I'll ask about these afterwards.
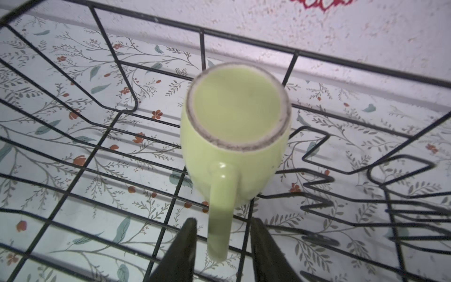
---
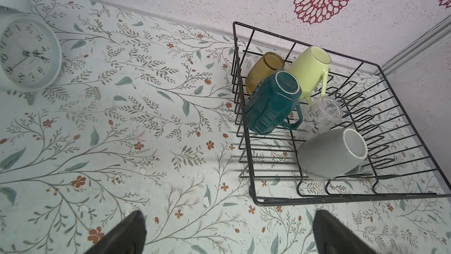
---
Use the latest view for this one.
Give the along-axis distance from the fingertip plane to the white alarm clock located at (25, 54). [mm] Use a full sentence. The axial distance from the jaws to the white alarm clock located at (25, 54) is 201 millimeters.
